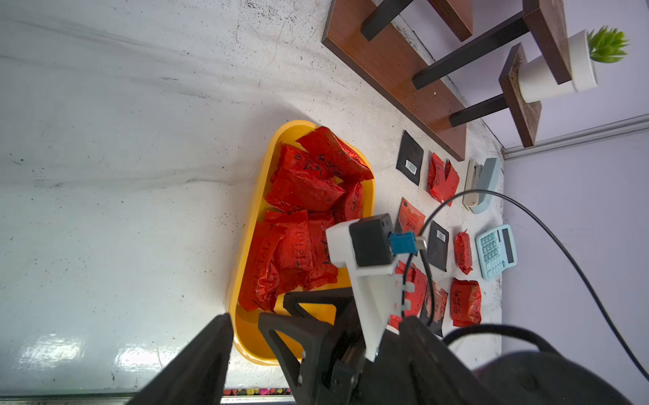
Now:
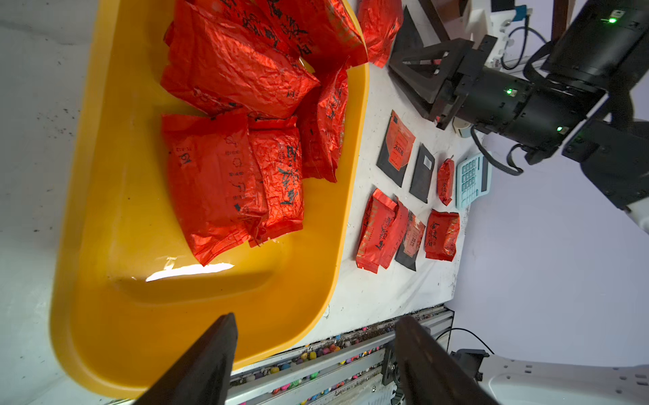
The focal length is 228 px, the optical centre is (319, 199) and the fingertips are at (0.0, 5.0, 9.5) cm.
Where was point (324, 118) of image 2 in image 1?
[349, 210]
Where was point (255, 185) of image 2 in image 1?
[308, 251]
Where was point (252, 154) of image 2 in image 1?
[308, 234]
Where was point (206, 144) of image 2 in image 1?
[285, 228]
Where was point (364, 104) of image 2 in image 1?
[374, 199]
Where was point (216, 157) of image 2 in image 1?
[290, 235]
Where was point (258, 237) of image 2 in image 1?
[307, 285]
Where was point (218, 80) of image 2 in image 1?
[292, 196]
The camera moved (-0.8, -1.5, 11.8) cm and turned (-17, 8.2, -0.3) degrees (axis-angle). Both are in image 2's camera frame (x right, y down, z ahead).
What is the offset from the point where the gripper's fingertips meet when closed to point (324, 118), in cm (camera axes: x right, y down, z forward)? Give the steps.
Match in image 1: (349, 210)
Lens distortion: small, but non-square pixels can throw off triangulation
Depth ≈ 18.6 cm
Right of the camera ≈ 0.4 cm
Down from the camera ≈ -6.2 cm
Offset = (right, down, depth) - fingertips = (0.4, -6.2, 18.6) - (0.0, 5.0, 9.5) = (0.4, -11.2, 9.1) cm
Between the fingers? no
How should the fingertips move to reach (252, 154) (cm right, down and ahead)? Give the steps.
Match in image 1: (308, 234)
Lens distortion: small
With the camera's turn undone = (308, 234) rotated by (17, -8.2, 0.3) degrees = (275, 166)
Disparity in x = 275 - 252 = 23 px
Pixels from centre = 275 - 319 = -44 px
Depth = (focal length * move right - pixels from centre * move ahead) / disparity = (228 * (-0.8) - (-44) * 11.8) / 23 = (-182.4 - (-519.2)) / 23 = 336.8 / 23 = 14.6 cm
Right of the camera ≈ -4.3 cm
Down from the camera ≈ -2.7 cm
Offset = (right, down, depth) - fingertips = (-4.3, -2.7, 14.6) - (0.0, 5.0, 9.5) = (-4.3, -7.7, 5.1) cm
Between the fingers? no
